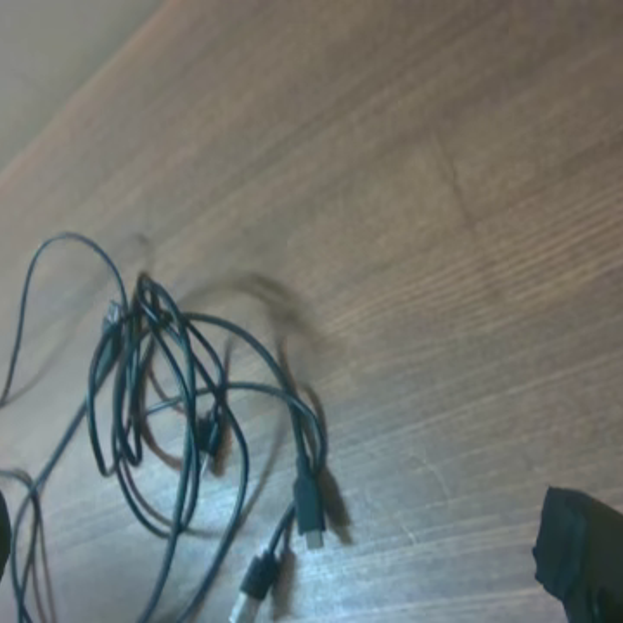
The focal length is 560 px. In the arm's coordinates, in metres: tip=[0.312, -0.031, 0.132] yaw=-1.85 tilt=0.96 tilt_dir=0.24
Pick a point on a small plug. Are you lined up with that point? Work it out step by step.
Small plug: pixel (308, 494)
Where the gripper would land if it went straight down: (508, 520)
Gap right in the picture ≈ -0.082 m
Gap up in the picture ≈ 0.011 m
Picture right, in the arm's axes = (cos(yaw), sin(yaw)) = (cos(-1.85), sin(-1.85)) = (-0.276, -0.961)
Picture up, in the arm's axes = (-sin(yaw), cos(yaw)) = (0.961, -0.276)
Move = gap right × picture right + gap up × picture up = -0.082 × (-0.276, -0.961) + 0.011 × (0.961, -0.276) = (0.033, 0.076) m
Goal = tip + move = (0.312, -0.031) + (0.033, 0.076) = (0.345, 0.045) m
Distance to move = √(0.033² + 0.076²) = 0.083 m
Lined up (within 0.02 m)? 0.083 ≥ 0.02, so no
